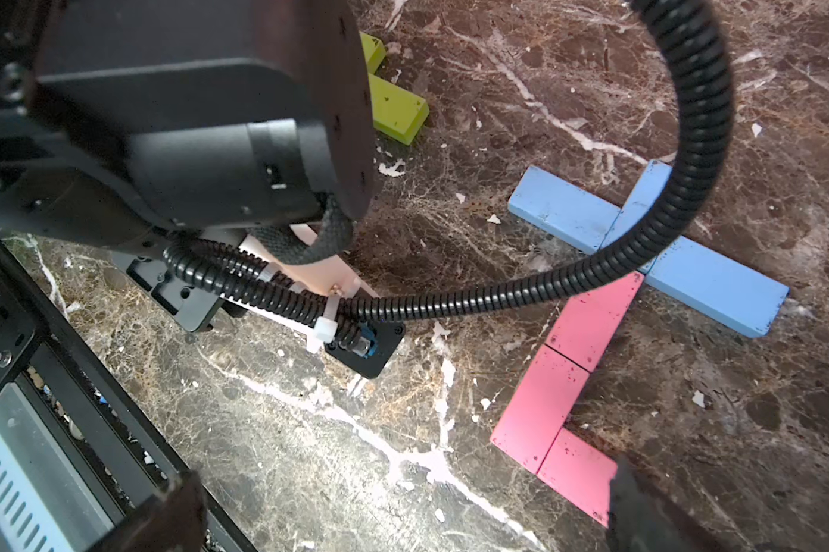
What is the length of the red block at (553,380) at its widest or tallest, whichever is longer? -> close to 0.059 m
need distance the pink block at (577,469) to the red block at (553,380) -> It comes to 0.044 m.
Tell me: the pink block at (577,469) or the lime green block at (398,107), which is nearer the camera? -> The pink block is nearer the lens.
